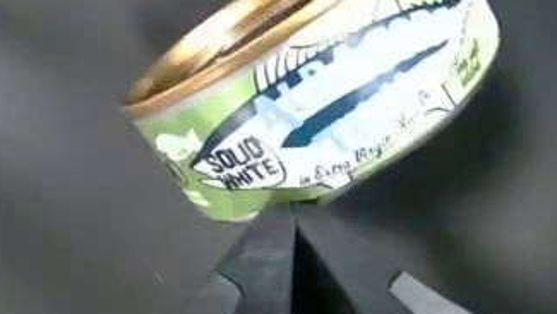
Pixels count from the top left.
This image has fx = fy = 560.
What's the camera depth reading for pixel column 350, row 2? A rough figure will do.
0.10 m

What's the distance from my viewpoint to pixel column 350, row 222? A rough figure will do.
0.17 m

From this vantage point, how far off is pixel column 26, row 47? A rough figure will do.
0.26 m

